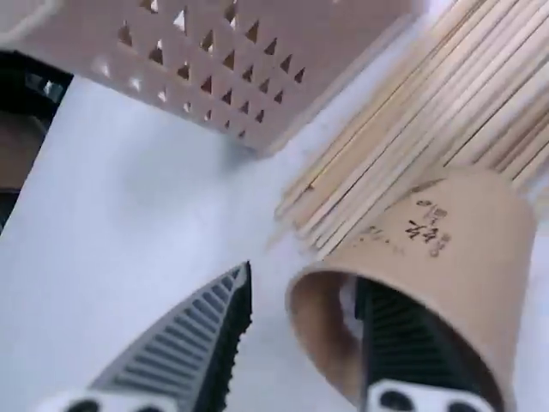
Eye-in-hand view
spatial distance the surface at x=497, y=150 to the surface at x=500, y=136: 0.3 in
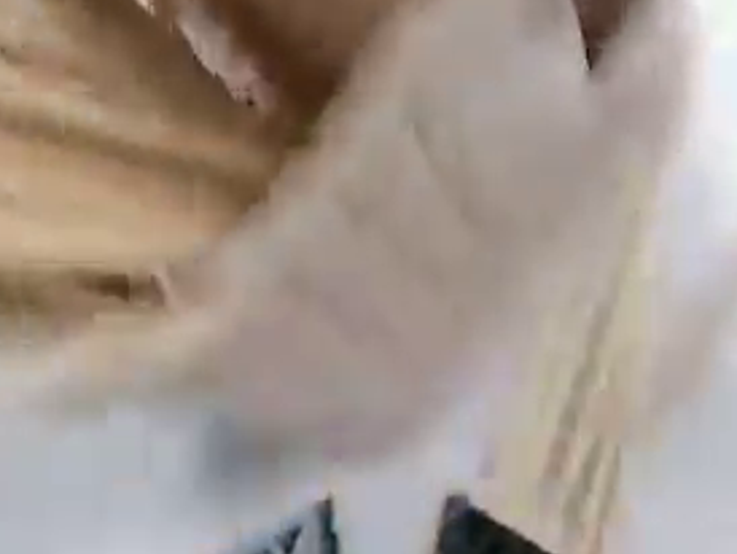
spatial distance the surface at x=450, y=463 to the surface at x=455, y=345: 1.3 in
